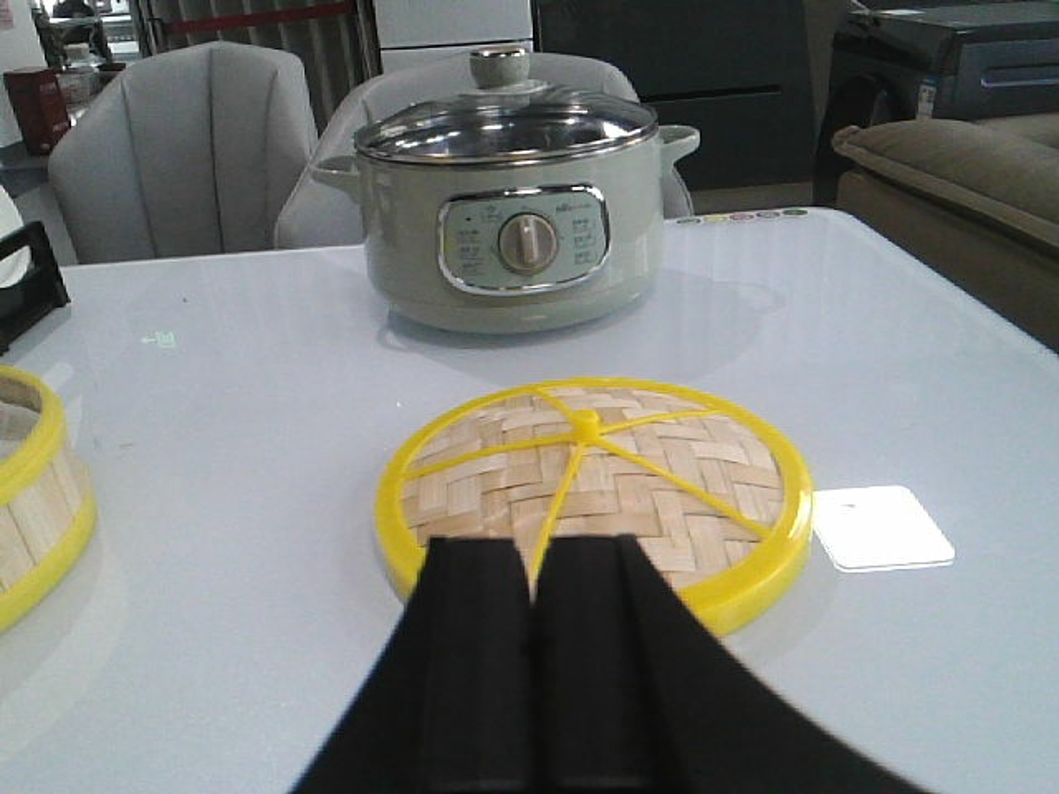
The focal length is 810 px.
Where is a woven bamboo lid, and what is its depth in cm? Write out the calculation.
Position in the image: (664, 463)
Edge pixels: (388, 471), (808, 522)
Apparent span = sqrt((808 - 388)^2 + (522 - 471)^2) = 423 px
Actual span ≈ 21.2 cm
Distance = focal length * actual span / apparent span = 810 * 21.2 / 423 = 40.6 cm
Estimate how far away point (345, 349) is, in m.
0.629
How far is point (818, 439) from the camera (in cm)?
47.4
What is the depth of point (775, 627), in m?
0.346
